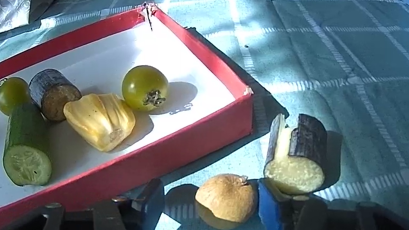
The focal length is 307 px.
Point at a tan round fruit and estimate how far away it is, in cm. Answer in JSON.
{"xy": [226, 198], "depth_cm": 14.2}
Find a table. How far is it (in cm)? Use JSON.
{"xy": [403, 105], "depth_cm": 21.4}
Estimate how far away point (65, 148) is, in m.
0.200
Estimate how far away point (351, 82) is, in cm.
24.2
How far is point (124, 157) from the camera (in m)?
0.156
